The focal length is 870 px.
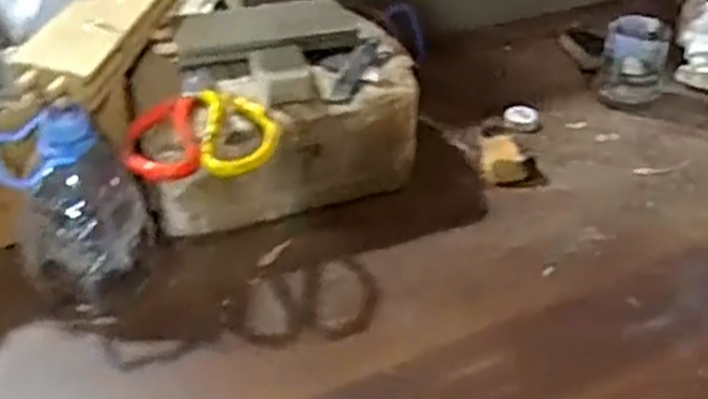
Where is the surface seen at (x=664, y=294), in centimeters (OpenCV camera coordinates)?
(23.9, 7.3, 65.7)

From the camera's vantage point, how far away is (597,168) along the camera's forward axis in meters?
0.789

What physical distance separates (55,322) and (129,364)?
71mm

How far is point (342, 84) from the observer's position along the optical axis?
2.331 feet

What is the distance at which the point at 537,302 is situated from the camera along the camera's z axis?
2.136ft

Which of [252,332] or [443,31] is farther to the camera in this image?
[443,31]

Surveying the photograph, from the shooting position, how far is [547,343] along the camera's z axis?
2.046 ft

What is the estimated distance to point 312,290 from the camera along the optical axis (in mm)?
657

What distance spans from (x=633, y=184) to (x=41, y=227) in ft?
1.628

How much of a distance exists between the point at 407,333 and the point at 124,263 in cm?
21.0

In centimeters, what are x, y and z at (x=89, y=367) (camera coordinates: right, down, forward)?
(-18.0, 11.4, 59.3)

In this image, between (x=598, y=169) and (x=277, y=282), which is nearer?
(x=277, y=282)

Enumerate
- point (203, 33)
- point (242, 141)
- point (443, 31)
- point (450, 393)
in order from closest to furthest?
point (450, 393)
point (242, 141)
point (203, 33)
point (443, 31)

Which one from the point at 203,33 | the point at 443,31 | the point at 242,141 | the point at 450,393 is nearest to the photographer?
the point at 450,393

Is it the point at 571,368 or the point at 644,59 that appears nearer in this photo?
the point at 571,368

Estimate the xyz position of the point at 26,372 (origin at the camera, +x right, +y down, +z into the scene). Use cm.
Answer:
(-22.0, 11.6, 58.6)

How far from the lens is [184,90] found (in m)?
0.686

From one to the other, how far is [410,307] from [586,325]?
13.1 centimetres

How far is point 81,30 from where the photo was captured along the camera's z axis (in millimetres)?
644

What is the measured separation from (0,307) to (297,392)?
0.795 ft

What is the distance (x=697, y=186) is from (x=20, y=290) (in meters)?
0.575

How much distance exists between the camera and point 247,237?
686 millimetres

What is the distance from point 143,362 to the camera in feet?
1.969
